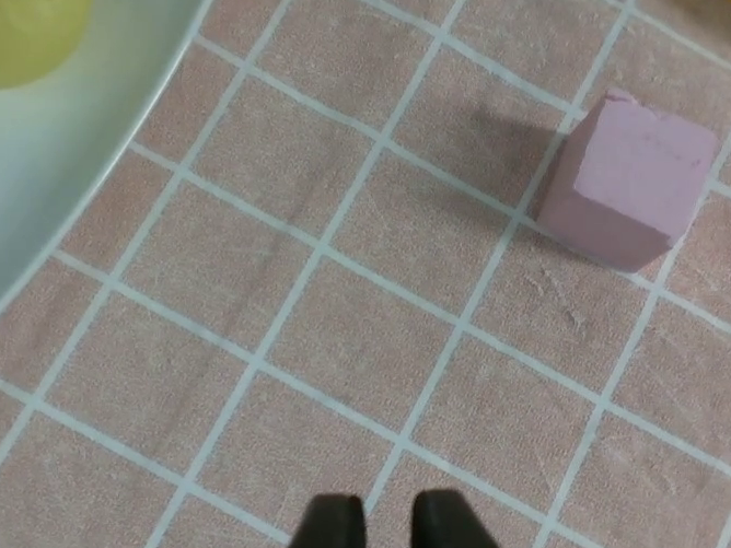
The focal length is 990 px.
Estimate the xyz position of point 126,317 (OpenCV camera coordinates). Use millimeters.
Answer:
(-71, 13, 292)

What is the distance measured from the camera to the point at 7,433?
0.279m

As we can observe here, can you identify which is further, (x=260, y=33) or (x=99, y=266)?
(x=260, y=33)

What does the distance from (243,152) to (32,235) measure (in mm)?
69

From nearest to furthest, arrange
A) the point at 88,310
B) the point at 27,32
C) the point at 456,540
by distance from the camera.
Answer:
the point at 456,540 < the point at 27,32 < the point at 88,310

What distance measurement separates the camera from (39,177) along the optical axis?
291 millimetres

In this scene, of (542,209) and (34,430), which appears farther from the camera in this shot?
(542,209)

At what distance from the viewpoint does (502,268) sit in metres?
0.310

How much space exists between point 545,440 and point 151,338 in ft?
0.397

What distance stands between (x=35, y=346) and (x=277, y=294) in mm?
72

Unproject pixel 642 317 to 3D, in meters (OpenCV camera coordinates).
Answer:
(0.086, 0.014, 0.310)

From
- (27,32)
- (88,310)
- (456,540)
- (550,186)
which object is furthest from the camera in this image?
(550,186)

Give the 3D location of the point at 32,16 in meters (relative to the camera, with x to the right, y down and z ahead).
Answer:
(-0.089, -0.069, 0.268)

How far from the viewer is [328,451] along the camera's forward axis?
0.945ft

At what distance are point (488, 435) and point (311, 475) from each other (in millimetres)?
54

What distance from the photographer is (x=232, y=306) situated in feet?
0.970

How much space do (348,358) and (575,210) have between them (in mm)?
79

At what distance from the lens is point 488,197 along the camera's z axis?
31.5cm

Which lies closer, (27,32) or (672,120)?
(27,32)

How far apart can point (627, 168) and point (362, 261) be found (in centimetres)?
8.2

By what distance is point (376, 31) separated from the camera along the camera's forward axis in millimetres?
326

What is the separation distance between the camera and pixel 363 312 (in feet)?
0.986

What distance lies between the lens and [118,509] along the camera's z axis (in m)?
0.277
